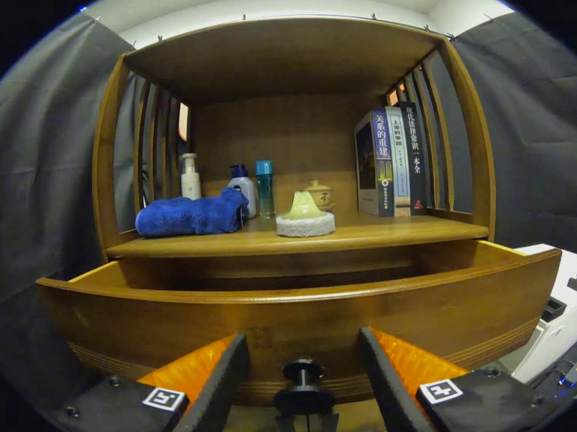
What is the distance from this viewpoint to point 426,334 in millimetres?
136

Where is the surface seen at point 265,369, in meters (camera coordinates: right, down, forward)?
(-0.018, 0.127, 0.139)

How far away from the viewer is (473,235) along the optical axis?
255 mm

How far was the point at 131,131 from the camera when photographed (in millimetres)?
993

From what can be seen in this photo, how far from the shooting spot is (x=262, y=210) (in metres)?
0.596

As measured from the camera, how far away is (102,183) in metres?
0.282

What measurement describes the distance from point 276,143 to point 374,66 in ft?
1.170

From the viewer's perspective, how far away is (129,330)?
0.143 metres

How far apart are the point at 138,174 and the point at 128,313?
35.0 cm

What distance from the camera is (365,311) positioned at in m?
0.135

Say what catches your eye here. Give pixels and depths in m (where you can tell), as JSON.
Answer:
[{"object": "dark glossy knob", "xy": [303, 389]}, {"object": "worktop", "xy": [398, 237], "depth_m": 0.264}, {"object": "fluffy blue towel", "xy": [190, 216], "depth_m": 0.359}, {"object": "drawer", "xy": [301, 318], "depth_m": 0.137}, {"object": "pale sponge", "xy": [304, 218], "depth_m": 0.310}]

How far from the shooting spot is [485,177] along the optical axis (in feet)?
0.821

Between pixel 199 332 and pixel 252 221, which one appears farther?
pixel 252 221

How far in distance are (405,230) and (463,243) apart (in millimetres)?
104

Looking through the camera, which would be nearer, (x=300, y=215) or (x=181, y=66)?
(x=300, y=215)

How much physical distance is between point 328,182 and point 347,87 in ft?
1.055

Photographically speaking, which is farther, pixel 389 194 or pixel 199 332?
pixel 389 194

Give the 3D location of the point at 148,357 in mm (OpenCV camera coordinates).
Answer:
(-125, 137, 144)
